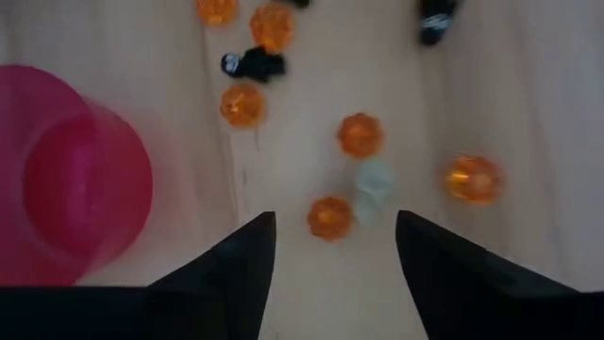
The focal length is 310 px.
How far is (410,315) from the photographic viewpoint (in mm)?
159

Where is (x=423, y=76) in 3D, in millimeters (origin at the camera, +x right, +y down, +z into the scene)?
(62, -50, 163)

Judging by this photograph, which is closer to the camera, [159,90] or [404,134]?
[404,134]

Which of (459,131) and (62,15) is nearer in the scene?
(459,131)

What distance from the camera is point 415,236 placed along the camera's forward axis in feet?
0.295

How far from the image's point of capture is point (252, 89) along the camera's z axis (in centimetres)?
17.4

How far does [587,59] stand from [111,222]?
0.272 meters

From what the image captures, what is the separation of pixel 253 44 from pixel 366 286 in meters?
0.148

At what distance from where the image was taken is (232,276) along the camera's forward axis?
0.212ft

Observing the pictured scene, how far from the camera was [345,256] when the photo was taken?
166 millimetres

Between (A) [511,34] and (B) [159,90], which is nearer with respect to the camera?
(A) [511,34]

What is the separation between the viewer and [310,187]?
170 mm

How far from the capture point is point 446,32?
160 millimetres

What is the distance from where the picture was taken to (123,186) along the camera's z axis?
0.606ft

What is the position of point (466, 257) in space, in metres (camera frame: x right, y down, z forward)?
(0.037, 0.020, 0.071)

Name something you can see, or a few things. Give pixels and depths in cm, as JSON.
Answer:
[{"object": "orange pumpkin", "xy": [329, 216], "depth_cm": 16.6}]

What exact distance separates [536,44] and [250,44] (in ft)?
0.493

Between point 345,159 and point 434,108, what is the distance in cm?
5.3
